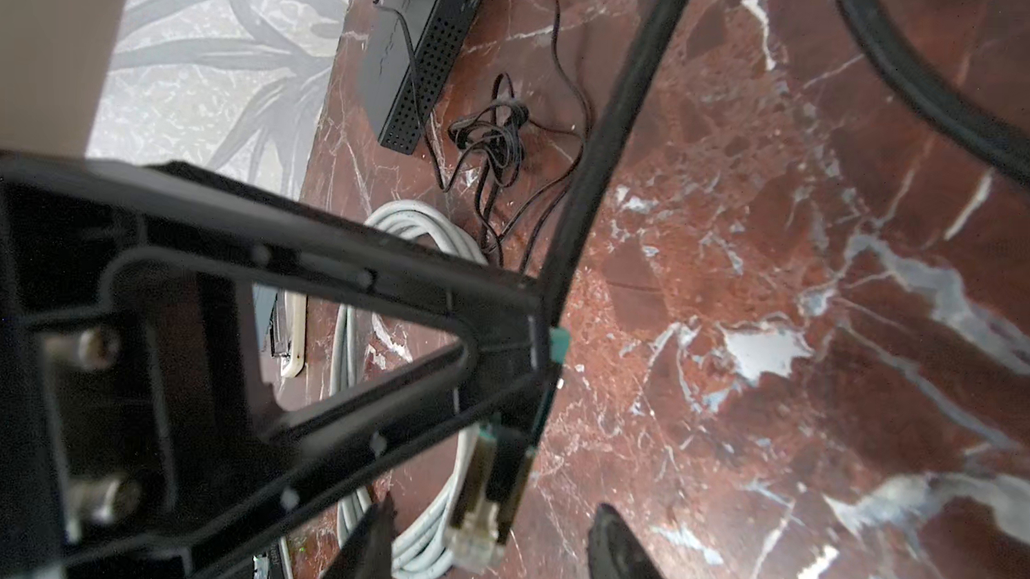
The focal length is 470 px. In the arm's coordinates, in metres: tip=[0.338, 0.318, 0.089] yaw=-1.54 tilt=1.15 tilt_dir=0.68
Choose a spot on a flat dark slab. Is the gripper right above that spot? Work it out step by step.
Flat dark slab: at (440, 20)
Spot straight below the gripper: (478, 524)
Error right in the image: about -0.107 m
Error up in the image: about 0.239 m
Image right, in the arm's axes = (cos(yaw), sin(yaw)) = (cos(-1.54), sin(-1.54)) = (0.031, -1.000)
Image up, in the arm's axes = (-sin(yaw), cos(yaw)) = (1.000, 0.031)
Move = error right * image right + error up * image up = -0.107 * (0.031, -1.000) + 0.239 * (1.000, 0.031) = (0.236, 0.114) m
New position = tip + move = (0.338, 0.318) + (0.236, 0.114) = (0.574, 0.432) m
Distance to move = sqrt(0.236^2 + 0.114^2) = 0.262 m
Lined up (within 0.02 m)? 0.262 >= 0.02, so no
